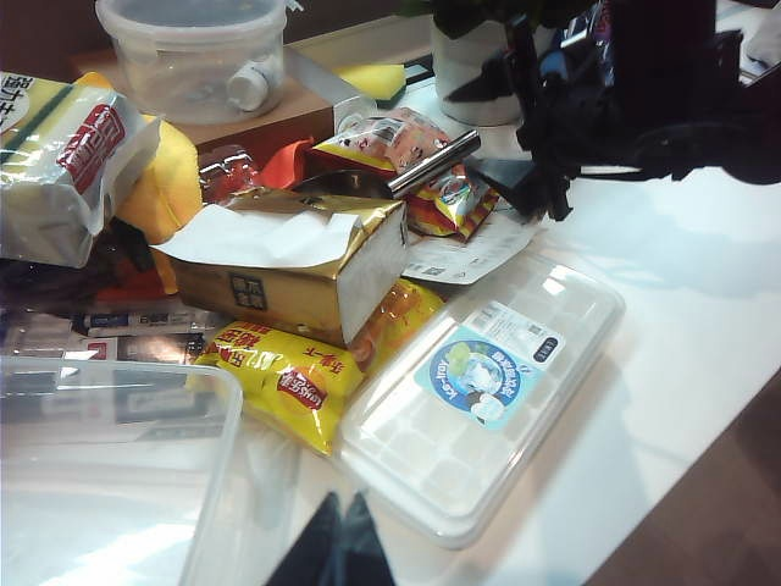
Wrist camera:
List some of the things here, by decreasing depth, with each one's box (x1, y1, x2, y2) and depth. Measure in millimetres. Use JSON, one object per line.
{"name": "yellow sponge", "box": [333, 63, 406, 109], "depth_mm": 719}
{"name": "red snack bag", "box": [311, 107, 449, 177], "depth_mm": 504}
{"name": "red snack bag", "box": [405, 164, 499, 241], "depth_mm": 498}
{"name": "white paper receipt", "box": [403, 211, 538, 284], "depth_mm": 491}
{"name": "clear plastic container", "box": [95, 0, 287, 125], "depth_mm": 457}
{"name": "red snack bag", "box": [199, 145, 262, 204], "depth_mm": 443}
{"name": "yellow snack bag", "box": [349, 278, 444, 376], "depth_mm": 419}
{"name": "yellow cloth", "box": [76, 72, 203, 294], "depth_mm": 406}
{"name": "clear plastic container", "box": [0, 356, 242, 586], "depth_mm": 366}
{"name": "clear plastic container", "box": [334, 253, 624, 548], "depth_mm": 352}
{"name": "yellow snack bag", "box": [196, 321, 364, 455], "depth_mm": 337}
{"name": "gold tissue box", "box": [171, 188, 408, 347], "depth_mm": 329}

